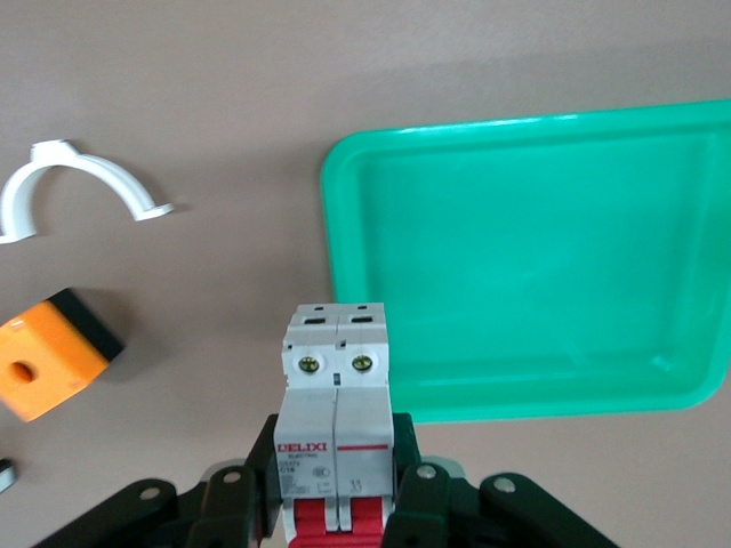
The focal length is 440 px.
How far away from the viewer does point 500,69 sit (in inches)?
12.86

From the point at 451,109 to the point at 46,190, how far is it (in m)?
0.343

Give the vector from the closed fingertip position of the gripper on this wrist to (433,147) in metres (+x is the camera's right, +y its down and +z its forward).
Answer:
(0.061, -0.159, 0.179)

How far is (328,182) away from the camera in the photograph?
337 mm

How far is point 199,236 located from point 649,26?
0.382 m

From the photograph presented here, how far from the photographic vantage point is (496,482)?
0.110 meters

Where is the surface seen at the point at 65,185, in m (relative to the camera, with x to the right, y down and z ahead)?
(-0.255, -0.076, 0.369)

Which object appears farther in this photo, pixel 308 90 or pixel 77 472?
pixel 77 472

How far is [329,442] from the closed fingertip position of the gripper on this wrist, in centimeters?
3.6

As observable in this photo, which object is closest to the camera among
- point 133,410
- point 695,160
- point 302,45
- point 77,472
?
point 302,45

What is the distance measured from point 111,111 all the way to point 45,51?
0.193ft

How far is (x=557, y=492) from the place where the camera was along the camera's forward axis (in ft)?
1.565

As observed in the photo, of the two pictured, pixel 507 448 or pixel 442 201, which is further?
pixel 507 448

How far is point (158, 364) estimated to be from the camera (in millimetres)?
432

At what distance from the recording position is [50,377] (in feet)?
1.191

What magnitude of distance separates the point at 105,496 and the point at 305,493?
49.8cm

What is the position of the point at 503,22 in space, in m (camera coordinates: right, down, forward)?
(0.097, -0.182, 0.315)

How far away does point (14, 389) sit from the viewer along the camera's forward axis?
369 millimetres

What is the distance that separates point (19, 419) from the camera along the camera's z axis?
463 mm

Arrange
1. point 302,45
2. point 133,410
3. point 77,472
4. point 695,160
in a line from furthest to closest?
point 77,472
point 133,410
point 695,160
point 302,45

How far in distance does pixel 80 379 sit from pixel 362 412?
1.088ft

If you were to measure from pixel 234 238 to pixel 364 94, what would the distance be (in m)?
0.161

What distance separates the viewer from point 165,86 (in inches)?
13.29

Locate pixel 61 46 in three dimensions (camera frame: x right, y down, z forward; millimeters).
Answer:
(-231, -173, 329)

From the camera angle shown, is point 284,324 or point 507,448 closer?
point 284,324

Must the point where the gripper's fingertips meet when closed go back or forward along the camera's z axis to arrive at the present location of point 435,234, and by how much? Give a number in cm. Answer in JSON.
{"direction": "forward", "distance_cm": 21.1}

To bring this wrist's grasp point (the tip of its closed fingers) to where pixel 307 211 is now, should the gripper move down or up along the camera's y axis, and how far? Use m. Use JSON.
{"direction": "up", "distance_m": 0.113}
